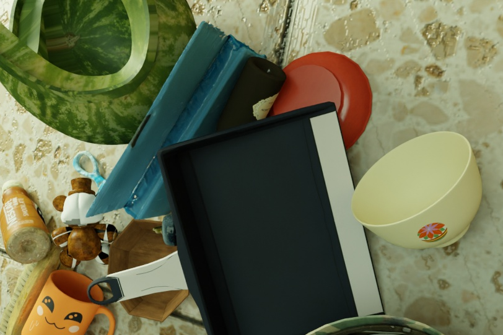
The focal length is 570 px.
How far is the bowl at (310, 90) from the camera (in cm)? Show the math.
Opposite edges: (282, 70), (371, 110)
Real size ≈ 10.6 cm
Size in the image = sqrt((371 - 282)^2 + (110 - 70)^2) = 98 px
Depth = focal length * real size / size in the image = 570 * 10.6 / 98 = 61.7 cm
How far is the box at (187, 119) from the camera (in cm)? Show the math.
Opposite edges: (233, 37), (127, 212)
Real size ≈ 22.4 cm
Size in the image = sqrt((233 - 127)^2 + (212 - 37)^2) = 205 px
Depth = focal length * real size / size in the image = 570 * 22.4 / 205 = 62.3 cm
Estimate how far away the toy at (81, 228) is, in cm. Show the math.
Opposite edges: (74, 178), (74, 267)
Real size ≈ 11.9 cm
Size in the image = 267 - 178 = 89 px
Depth = focal length * real size / size in the image = 570 * 11.9 / 89 = 76.2 cm
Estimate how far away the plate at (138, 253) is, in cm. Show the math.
Opposite edges: (149, 219), (149, 319)
Real size ≈ 12.8 cm
Size in the image = 319 - 219 = 100 px
Depth = focal length * real size / size in the image = 570 * 12.8 / 100 = 73.0 cm
